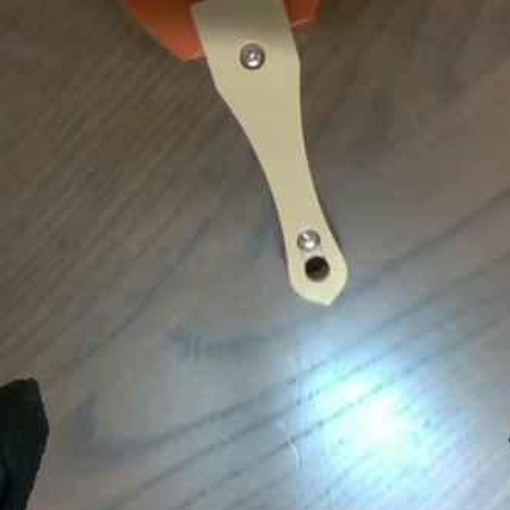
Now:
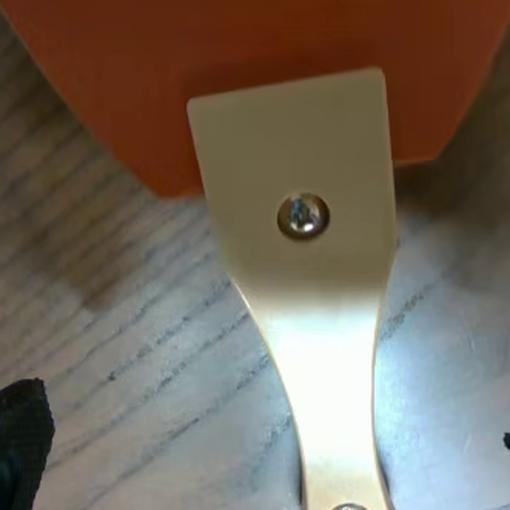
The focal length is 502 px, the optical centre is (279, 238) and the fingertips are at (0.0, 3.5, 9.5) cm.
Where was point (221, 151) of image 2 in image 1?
[203, 28]
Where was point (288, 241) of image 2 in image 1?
[247, 70]
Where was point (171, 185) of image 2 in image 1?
[182, 51]
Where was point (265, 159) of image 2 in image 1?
[224, 29]
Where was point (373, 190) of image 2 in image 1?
[284, 39]
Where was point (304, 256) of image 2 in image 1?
[256, 77]
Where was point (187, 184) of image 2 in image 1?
[195, 48]
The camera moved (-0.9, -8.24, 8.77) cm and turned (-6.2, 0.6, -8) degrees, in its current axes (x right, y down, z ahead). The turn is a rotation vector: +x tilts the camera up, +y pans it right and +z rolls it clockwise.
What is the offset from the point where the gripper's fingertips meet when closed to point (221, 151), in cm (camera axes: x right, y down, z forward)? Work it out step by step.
In image 1: (203, 28)
Lens distortion: small
Corrected for the turn = (203, 28) rotated by (6.2, -0.6, 8) degrees = (229, -49)
Parallax in y = -49 - 151 = -200 px
Pixels from centre = -49 - 238 = -287 px
Depth = (focal length × move down - pixels from centre × move ahead) / parallax = (502 × (-8.24) - (-287) × 8.77) / (-200) = (-4136.48 - (-2516.99)) / (-200) = -1619.49 / (-200) = 8.1 cm
Right of the camera = (x - centre x) × depth / focal length = (221 - 279) × 8.1 / 502 = -0.9 cm
Down from the camera = (y - centre y) × depth / focal length = (151 - 238) × 8.1 / 502 = -1.4 cm
From the fingertips = (right, down, depth) - fingertips = (-0.9, -1.4, 8.1) - (0.0, 3.5, 9.5) = (-0.9, -4.9, -1.4) cm
Between the fingers? no
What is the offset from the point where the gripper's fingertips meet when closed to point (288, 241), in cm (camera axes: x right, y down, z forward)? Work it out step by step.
In image 1: (247, 70)
Lens distortion: small
Corrected for the turn = (247, 70) rotated by (6.2, -0.6, 8) degrees = (269, 4)
Parallax in y = 4 - 241 = -237 px
Pixels from centre = 4 - 238 = -234 px
Depth = (focal length × move down - pixels from centre × move ahead) / parallax = (502 × (-8.24) - (-234) × 8.77) / (-237) = (-4136.48 - (-2052.18)) / (-237) = -2084.3 / (-237) = 8.8 cm
Right of the camera = (x - centre x) × depth / focal length = (288 - 279) × 8.8 / 502 = 0.2 cm
Down from the camera = (y - centre y) × depth / focal length = (241 - 238) × 8.8 / 502 = 0.1 cm
From the fingertips = (right, down, depth) - fingertips = (0.2, 0.1, 8.8) - (0.0, 3.5, 9.5) = (0.2, -3.4, -0.7) cm
Between the fingers? no
